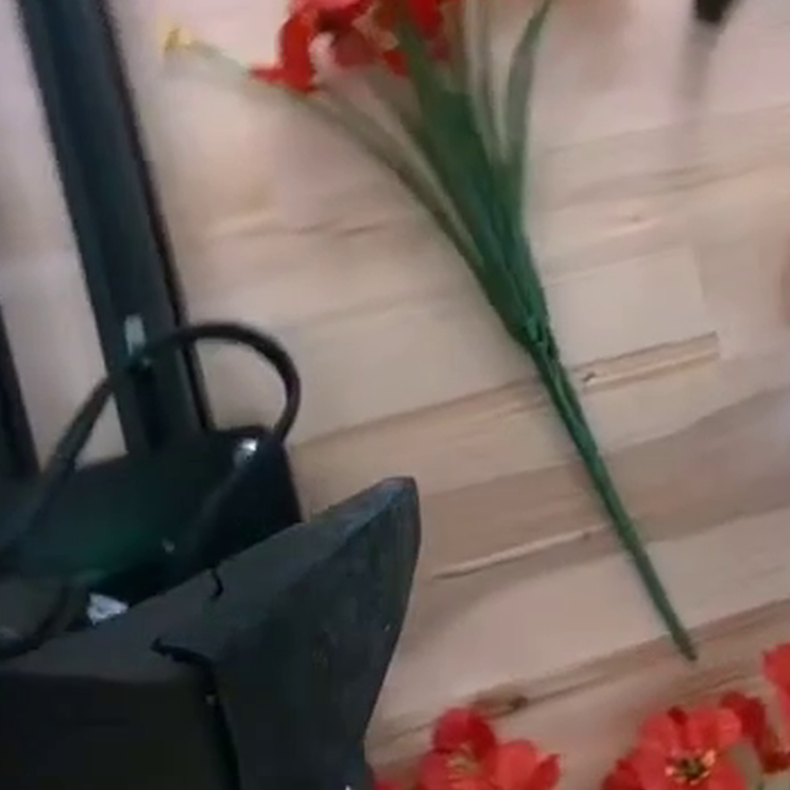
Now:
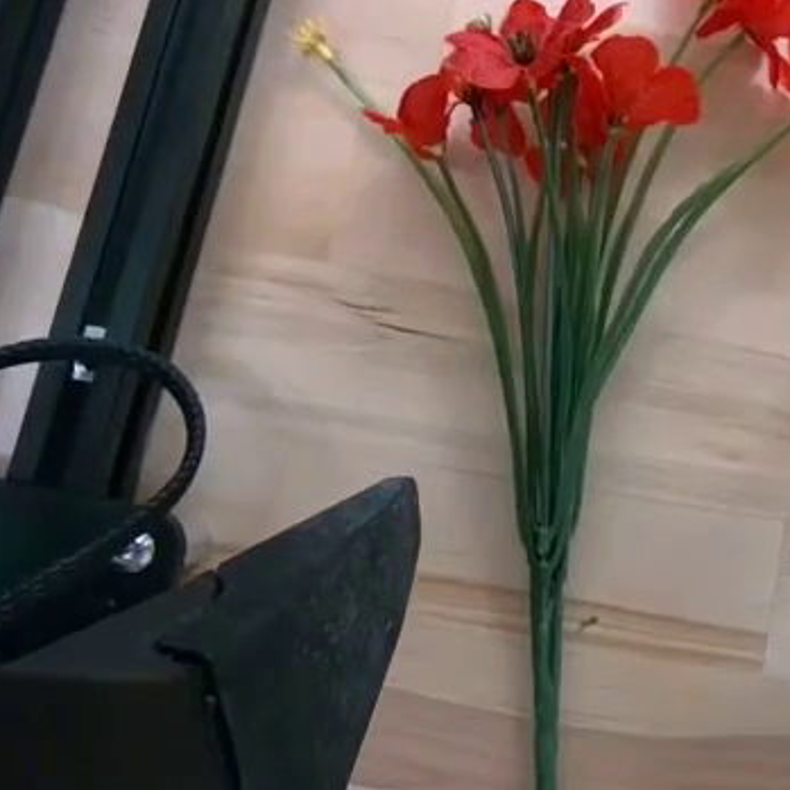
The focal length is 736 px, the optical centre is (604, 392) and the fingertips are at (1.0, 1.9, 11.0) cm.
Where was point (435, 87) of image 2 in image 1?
[295, 28]
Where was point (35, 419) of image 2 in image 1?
[127, 406]
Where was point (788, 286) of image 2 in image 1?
[622, 77]
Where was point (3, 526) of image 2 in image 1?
[147, 486]
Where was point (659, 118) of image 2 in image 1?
out of view
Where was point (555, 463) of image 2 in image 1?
[516, 277]
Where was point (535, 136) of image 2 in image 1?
[384, 40]
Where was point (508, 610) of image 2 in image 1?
[528, 394]
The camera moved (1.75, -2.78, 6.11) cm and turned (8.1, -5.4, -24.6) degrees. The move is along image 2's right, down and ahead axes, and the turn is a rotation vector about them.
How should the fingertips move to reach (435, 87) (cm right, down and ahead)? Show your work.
Match in image 1: (295, 28)
Lens distortion: small
Without the rotation = (295, 28) rotated by (-8.1, 5.4, 24.6) degrees = (529, 83)
Parallax in x = 529 − 435 = 94 px
Pixels from centre = 529 − 604 = -75 px
Depth = (focal length × move right − pixels from centre × move ahead) ÷ parallax = (736 × 1.75 − (-75) × 6.11) ÷ 94 = (1288 − (-458.25)) ÷ 94 = 1746.25 ÷ 94 = 18.6 cm
Right of the camera = (x − centre x) × depth ÷ focal length = (435 − 604) × 18.6 ÷ 736 = -4.3 cm
Down from the camera = (y − centre y) × depth ÷ focal length = (87 − 392) × 18.6 ÷ 736 = -7.7 cm
From the fingertips = (right, down, depth) − fingertips = (-4.3, -7.7, 18.6) − (1.0, 1.9, 11.0) = (-5.3, -9.6, 7.6) cm
Is that point where the fingertips would close? no
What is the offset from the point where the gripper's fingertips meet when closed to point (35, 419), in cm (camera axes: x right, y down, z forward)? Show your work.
Match in image 1: (127, 406)
Lens distortion: small
Without the rotation = (127, 406) rotated by (-8.1, 5.4, 24.6) degrees = (234, 329)
Parallax in x = 234 − 35 = 199 px
Pixels from centre = 234 − 604 = -370 px
Depth = (focal length × move right − pixels from centre × move ahead) ÷ parallax = (736 × 1.75 − (-370) × 6.11) ÷ 199 = (1288 − (-2260.7)) ÷ 199 = 3548.7 ÷ 199 = 17.8 cm
Right of the camera ≈ -14.0 cm
Down from the camera ≈ 0.7 cm
From the fingertips = (right, down, depth) − fingertips = (-14.0, 0.7, 17.8) − (1.0, 1.9, 11.0) = (-15.0, -1.2, 6.8) cm
Is that point where the fingertips would close? no
